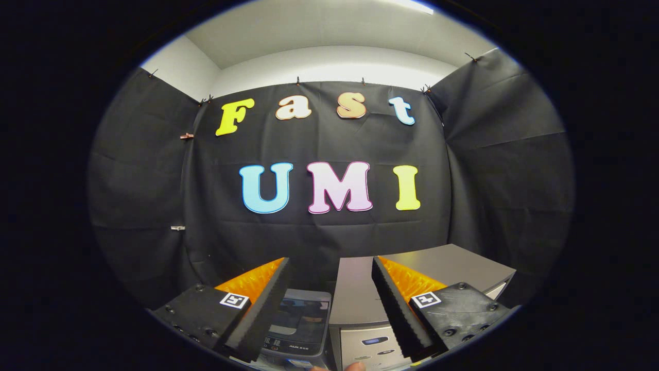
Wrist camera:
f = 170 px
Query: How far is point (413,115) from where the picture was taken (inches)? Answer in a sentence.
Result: I'd say 37.8 inches.
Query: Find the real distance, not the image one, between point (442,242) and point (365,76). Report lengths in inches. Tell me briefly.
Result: ~58.0 inches
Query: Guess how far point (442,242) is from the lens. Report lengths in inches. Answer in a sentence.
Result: I'd say 32.9 inches.
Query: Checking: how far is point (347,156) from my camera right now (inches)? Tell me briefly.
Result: Roughly 36.3 inches from the viewpoint.
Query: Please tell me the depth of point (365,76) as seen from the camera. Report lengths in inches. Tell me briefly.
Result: Somewhere near 39.9 inches.
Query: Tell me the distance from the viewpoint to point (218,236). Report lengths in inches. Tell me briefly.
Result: About 32.2 inches from the camera.
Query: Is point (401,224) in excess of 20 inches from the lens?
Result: Yes
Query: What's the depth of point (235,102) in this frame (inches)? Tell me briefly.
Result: About 36.8 inches from the camera.
